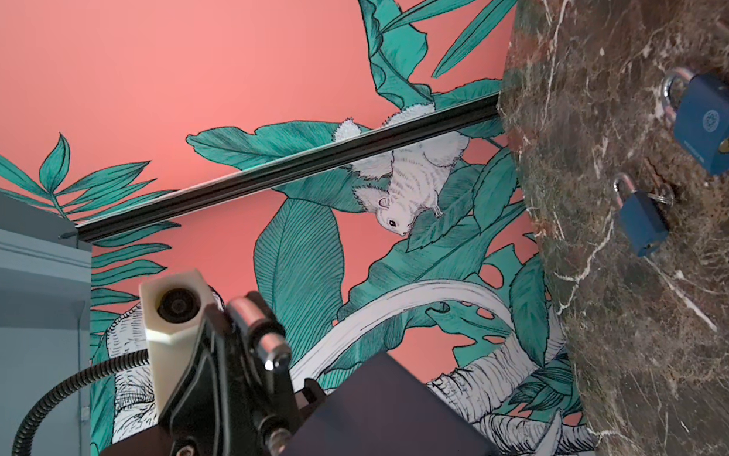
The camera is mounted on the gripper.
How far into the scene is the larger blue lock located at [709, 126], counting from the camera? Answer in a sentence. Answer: That's 0.212m.
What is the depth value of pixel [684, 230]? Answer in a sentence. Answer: The depth is 0.269m.
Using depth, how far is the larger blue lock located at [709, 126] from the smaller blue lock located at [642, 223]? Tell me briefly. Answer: ~0.100m
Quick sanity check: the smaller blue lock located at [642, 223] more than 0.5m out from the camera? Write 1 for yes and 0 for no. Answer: 0
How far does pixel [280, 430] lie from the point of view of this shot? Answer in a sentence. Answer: Its depth is about 0.113m.
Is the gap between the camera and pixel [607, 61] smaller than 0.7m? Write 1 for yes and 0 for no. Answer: 1
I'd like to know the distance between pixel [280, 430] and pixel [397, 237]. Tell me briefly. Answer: Just about 0.648m.
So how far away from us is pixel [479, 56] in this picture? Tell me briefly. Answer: Somewhere near 0.648m.
